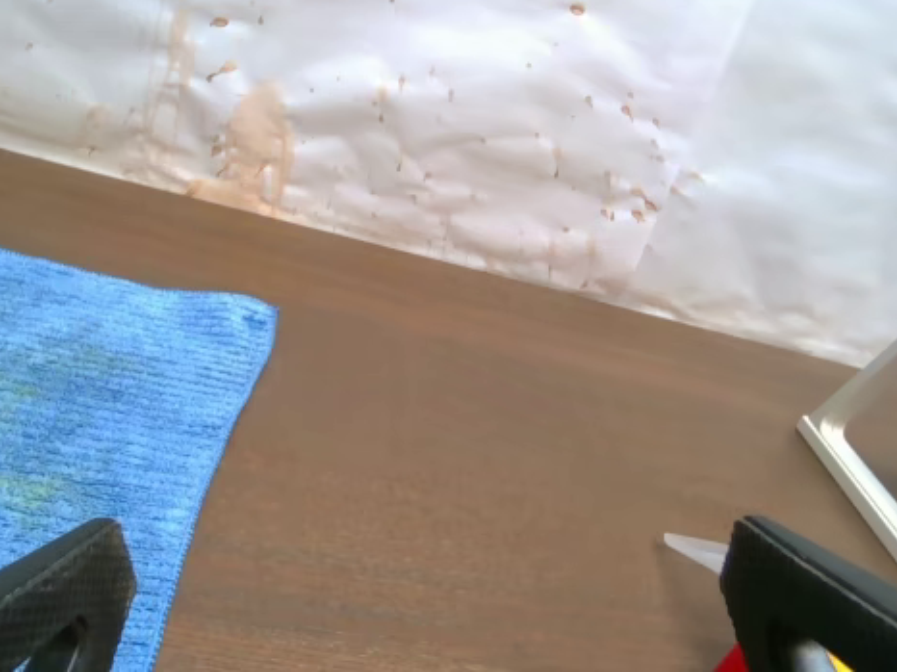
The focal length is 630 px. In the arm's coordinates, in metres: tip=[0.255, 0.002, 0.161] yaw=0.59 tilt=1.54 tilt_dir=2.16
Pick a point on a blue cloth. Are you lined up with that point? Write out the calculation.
Blue cloth: pixel (29, 384)
Spot straight below the gripper: below the picture
Gap right in the picture ≈ -0.183 m
Gap up in the picture ≈ 0.198 m
Picture right, in the arm's axes = (cos(yaw), sin(yaw)) = (cos(0.59), sin(0.59)) = (0.831, 0.556)
Picture up, in the arm's axes = (-sin(yaw), cos(yaw)) = (-0.556, 0.831)
Move = gap right × picture right + gap up × picture up = -0.183 × (0.831, 0.556) + 0.198 × (-0.556, 0.831) = (-0.262, 0.063) m
Goal = tip + move = (0.255, 0.002) + (-0.262, 0.063) = (-0.007, 0.065) m
Length of the move = √((-0.262)² + 0.063²) = 0.269 m
Lined up (within 0.02 m)? 0.269 ≥ 0.02, so no
